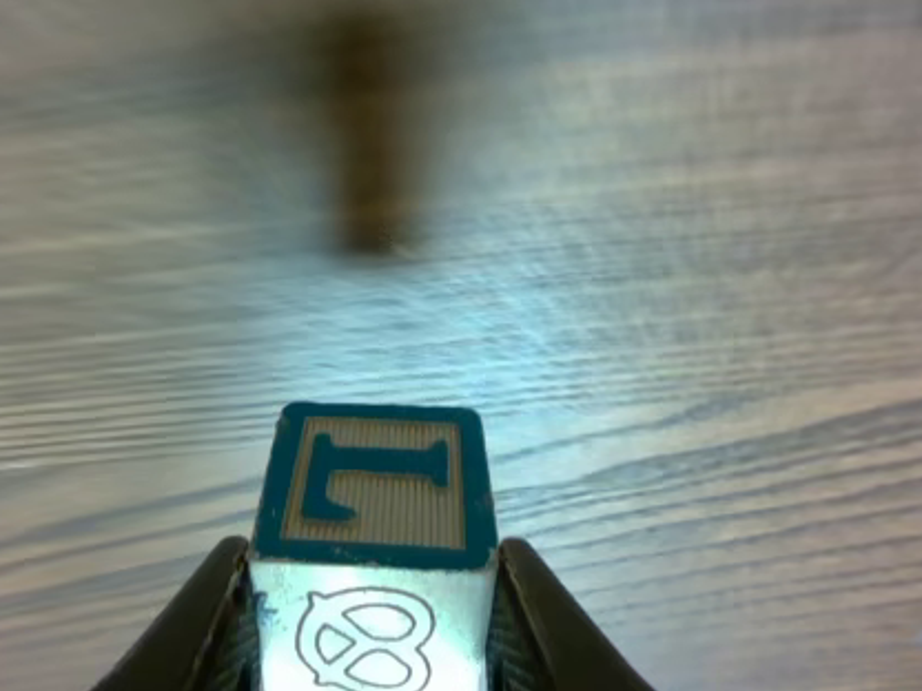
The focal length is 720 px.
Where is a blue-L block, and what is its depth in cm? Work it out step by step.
Position in the image: (375, 494)
Endpoints: (264, 483), (490, 489)
Span in pixels = sqrt((490 - 264)^2 + (489 - 483)^2) = 226 px
Real span ≈ 3.0 cm
Distance from the camera = focal length * real span / span in pixels = 720 * 3.0 / 226 = 9.6 cm
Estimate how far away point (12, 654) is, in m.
0.210
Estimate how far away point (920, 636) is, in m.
0.198
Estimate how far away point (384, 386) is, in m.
0.157
